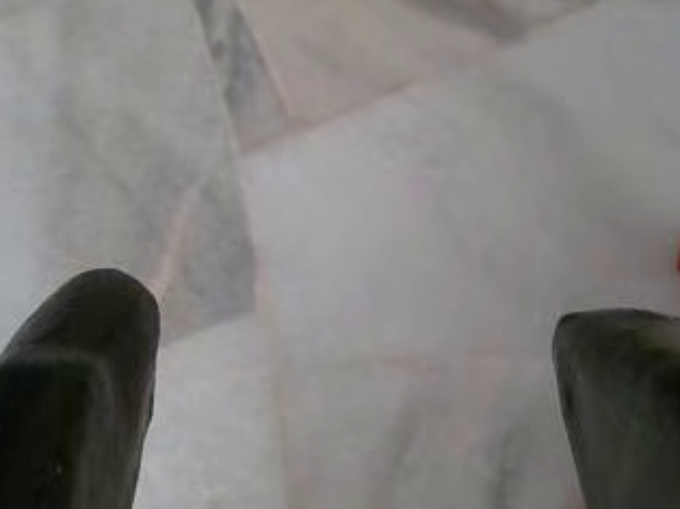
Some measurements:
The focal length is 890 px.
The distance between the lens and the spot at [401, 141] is 73.9 cm.
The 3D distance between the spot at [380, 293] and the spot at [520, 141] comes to 18.0 cm.
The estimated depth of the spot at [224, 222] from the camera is 70.7 cm.
